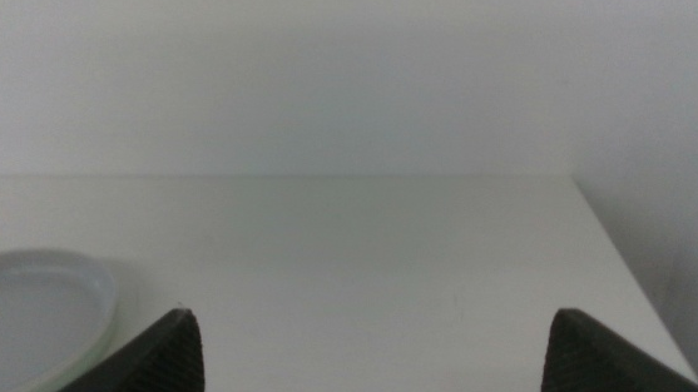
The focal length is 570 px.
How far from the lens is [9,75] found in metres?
0.637

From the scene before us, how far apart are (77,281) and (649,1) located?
59.0 cm

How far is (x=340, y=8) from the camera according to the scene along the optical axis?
0.579 meters

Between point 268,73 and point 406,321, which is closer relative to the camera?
point 406,321

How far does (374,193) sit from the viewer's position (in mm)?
609

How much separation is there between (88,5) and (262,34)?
18.3cm

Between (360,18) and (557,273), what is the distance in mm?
314

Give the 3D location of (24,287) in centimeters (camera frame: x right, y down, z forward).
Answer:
(-26.4, 7.4, 46.0)

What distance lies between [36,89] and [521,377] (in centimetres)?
58.9

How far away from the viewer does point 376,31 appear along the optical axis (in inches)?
23.21

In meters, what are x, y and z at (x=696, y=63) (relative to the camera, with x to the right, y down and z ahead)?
(0.355, -0.136, 0.587)

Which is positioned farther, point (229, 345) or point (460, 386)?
point (229, 345)

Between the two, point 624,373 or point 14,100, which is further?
point 14,100

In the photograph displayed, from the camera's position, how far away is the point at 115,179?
25.63 inches

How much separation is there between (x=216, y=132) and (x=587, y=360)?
1.964 ft

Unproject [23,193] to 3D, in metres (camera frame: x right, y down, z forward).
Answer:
(-0.347, -0.003, 0.603)

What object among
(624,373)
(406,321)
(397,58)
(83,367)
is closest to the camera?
(624,373)

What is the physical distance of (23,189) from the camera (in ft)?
2.005

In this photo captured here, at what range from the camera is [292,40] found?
599mm

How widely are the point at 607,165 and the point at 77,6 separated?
0.601 meters

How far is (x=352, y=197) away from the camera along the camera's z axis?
60.3 centimetres

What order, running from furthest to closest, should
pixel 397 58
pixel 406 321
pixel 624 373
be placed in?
pixel 397 58 > pixel 406 321 > pixel 624 373

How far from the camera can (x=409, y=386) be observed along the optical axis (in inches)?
14.80
